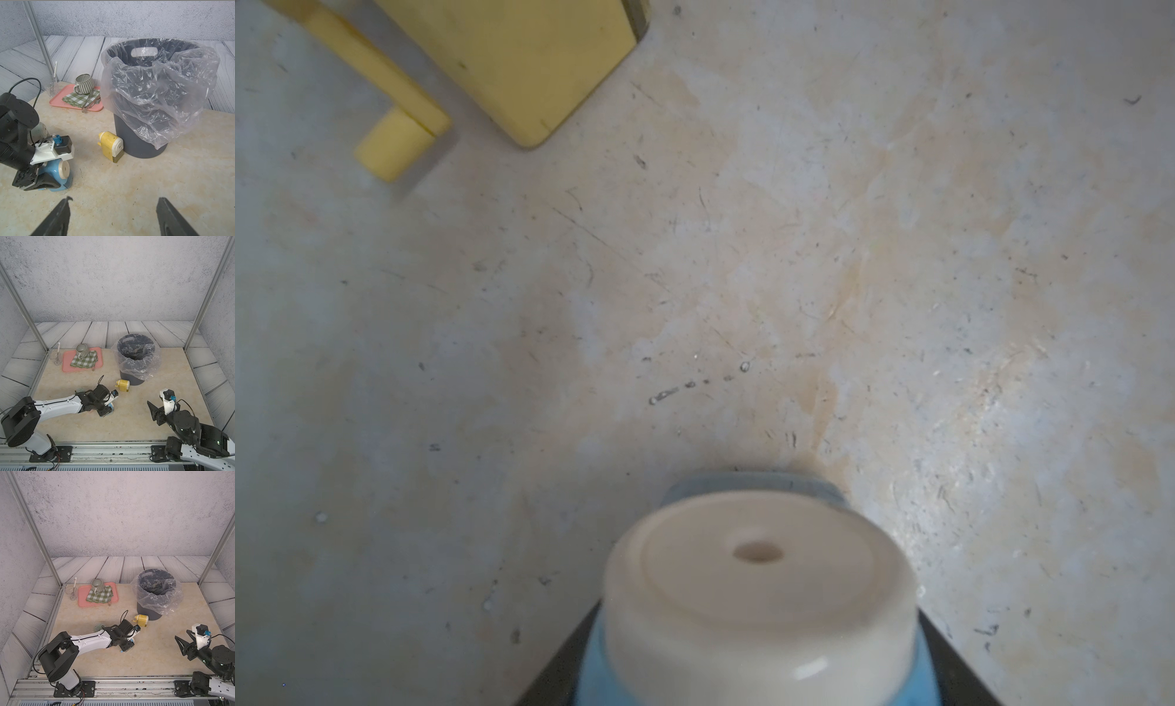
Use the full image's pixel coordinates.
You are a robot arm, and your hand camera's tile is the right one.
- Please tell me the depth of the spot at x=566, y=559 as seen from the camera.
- 0.134 metres from the camera.
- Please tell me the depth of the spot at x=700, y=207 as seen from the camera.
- 0.138 metres from the camera.
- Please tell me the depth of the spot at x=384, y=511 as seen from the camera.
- 0.143 metres from the camera.
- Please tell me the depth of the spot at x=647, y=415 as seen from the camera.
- 0.134 metres from the camera.
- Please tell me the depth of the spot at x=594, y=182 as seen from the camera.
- 0.143 metres from the camera.
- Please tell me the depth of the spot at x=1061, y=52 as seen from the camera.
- 0.127 metres from the camera.
